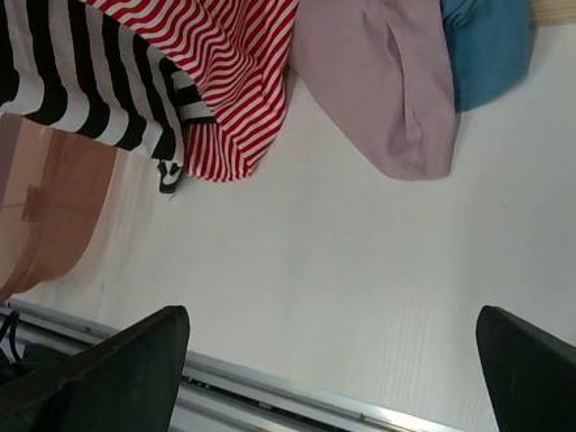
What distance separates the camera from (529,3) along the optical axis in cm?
36.8

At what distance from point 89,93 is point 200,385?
29.7 cm

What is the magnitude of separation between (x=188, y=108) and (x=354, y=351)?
30.7 cm

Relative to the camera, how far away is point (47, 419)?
79 millimetres

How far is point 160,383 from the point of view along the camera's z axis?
0.126 metres

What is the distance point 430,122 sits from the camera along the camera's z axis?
0.413 m

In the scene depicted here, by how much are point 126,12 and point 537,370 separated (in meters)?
0.352

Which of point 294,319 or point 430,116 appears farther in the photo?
point 294,319

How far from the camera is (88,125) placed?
469 mm

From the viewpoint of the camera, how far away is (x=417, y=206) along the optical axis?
1.384 ft

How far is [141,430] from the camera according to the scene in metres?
0.114

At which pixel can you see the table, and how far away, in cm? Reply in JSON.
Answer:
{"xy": [332, 323], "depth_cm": 44.6}

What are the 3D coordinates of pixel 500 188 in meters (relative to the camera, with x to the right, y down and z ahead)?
(0.165, -0.021, 0.384)

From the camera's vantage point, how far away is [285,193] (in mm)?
506

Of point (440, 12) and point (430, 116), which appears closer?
point (440, 12)

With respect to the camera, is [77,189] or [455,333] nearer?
[455,333]

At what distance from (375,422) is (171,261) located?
290mm

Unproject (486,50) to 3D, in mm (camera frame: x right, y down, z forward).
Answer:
(150, -125, 381)
